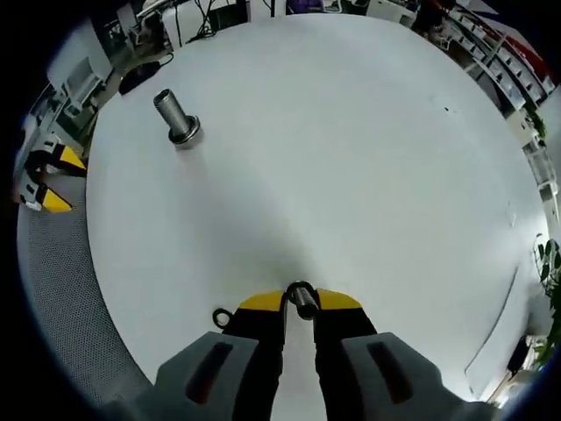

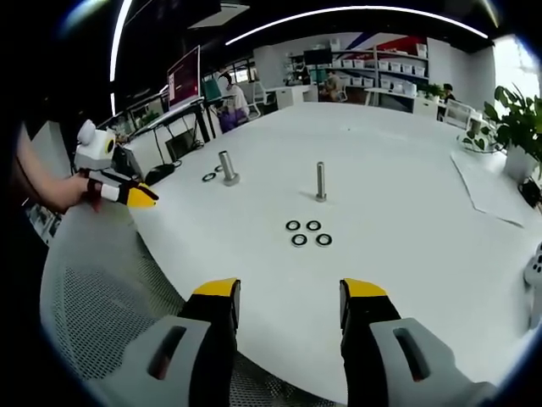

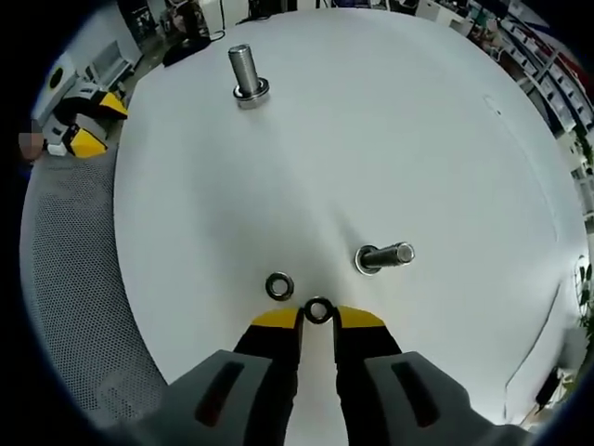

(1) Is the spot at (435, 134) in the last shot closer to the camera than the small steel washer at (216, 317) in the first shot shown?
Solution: No.
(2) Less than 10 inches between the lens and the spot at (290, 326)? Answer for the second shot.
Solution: Yes.
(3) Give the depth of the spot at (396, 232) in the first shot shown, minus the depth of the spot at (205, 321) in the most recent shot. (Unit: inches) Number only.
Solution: 1.0
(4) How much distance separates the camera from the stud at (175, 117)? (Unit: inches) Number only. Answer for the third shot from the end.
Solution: 5.1
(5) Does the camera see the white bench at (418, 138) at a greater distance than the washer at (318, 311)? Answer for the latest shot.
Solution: Yes.
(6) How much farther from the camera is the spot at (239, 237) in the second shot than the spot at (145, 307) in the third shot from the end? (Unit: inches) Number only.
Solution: 4.6
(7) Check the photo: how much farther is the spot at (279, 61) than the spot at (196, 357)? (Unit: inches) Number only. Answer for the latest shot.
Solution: 3.2
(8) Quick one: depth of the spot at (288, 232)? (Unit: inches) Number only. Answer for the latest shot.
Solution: 5.4
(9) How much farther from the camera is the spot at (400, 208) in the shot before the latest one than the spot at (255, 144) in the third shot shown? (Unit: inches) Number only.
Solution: 2.9
